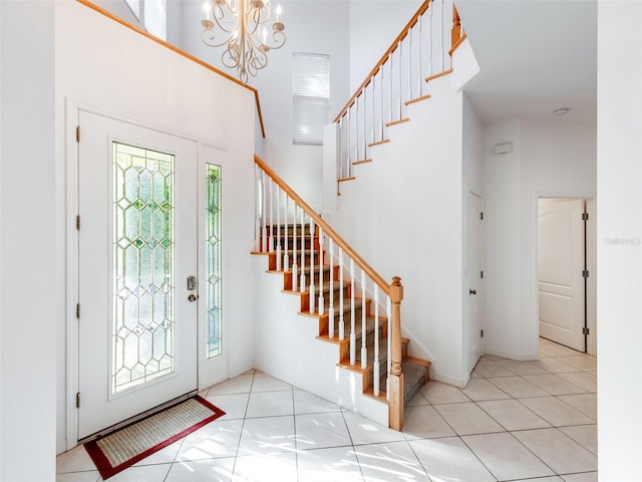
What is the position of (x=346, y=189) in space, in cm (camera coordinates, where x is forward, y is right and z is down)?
(381, 34, -69)

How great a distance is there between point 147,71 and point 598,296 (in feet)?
10.1

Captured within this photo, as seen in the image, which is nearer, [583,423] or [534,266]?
[583,423]

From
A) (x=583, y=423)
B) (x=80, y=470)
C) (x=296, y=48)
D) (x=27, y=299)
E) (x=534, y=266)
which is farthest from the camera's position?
(x=296, y=48)

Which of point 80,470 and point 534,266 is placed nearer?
point 80,470

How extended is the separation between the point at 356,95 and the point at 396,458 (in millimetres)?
3886

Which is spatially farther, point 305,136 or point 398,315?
point 305,136

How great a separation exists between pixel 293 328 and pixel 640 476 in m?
2.31

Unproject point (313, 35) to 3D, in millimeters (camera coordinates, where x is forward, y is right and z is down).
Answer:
(4824, -128, -3484)

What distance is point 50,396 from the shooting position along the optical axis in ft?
2.51

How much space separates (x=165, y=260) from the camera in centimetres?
242

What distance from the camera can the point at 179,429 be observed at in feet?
7.05

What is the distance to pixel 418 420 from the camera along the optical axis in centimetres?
229

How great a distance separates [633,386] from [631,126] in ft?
2.41

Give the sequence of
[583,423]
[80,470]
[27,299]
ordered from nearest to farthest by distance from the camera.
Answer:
[27,299]
[80,470]
[583,423]

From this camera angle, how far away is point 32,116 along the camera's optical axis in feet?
2.35

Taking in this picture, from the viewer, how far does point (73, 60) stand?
1921 mm

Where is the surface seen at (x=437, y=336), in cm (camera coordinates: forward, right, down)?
(296, 122, 100)

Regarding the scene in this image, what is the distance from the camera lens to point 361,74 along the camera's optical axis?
4883mm

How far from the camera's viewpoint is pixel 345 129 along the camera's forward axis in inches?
177

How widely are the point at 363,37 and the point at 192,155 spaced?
3984 millimetres

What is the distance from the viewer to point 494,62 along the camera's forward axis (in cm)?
230

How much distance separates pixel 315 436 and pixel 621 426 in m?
1.79
